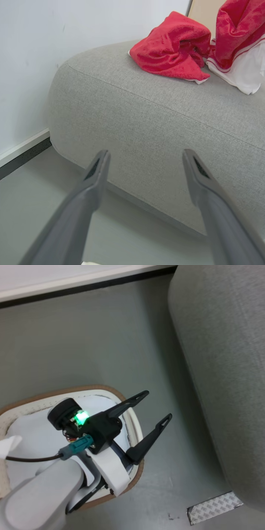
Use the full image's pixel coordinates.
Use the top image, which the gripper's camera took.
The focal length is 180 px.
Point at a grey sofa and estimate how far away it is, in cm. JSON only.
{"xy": [182, 121], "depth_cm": 30.7}
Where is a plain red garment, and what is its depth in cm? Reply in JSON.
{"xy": [173, 46], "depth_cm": 34.0}
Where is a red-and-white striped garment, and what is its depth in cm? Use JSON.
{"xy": [238, 33], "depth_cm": 30.7}
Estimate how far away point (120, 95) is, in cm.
33.1
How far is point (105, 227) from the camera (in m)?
0.457
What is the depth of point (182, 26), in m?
0.328
